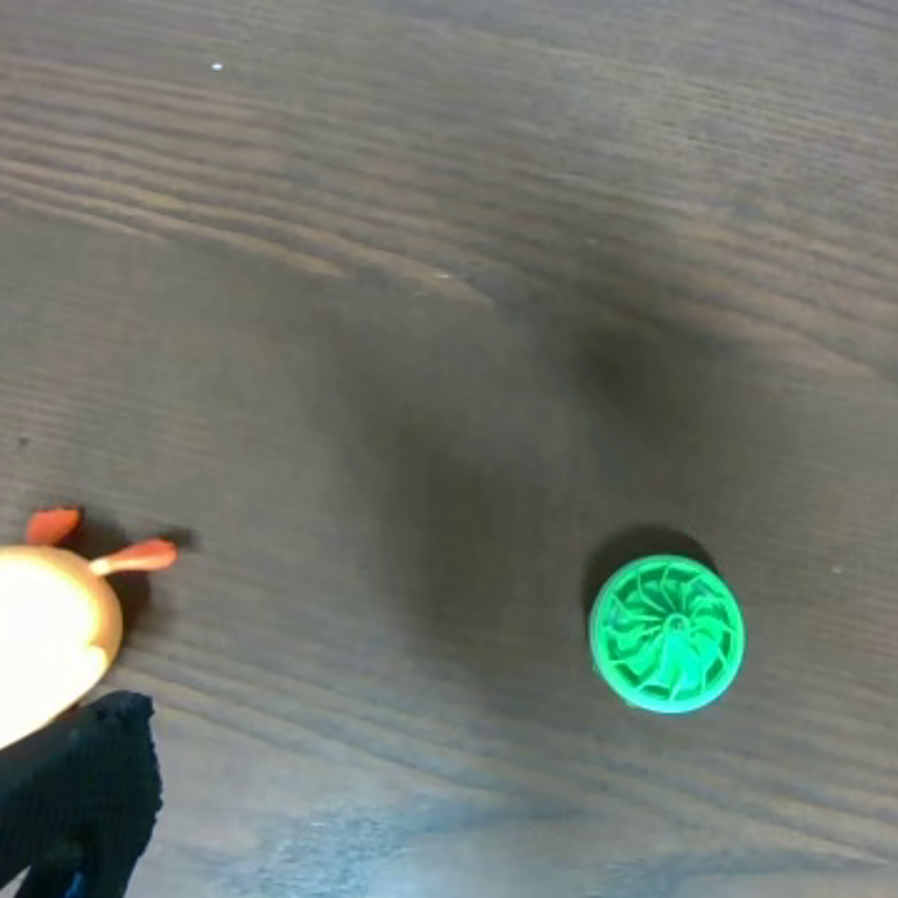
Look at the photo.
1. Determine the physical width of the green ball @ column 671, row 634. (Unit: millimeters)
Approximately 51 mm.
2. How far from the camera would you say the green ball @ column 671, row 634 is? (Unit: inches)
About 10.5 in.
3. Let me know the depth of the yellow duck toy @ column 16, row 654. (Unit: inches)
That's 9.8 in.
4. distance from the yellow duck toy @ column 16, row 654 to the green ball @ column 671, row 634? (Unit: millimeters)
About 206 mm apart.
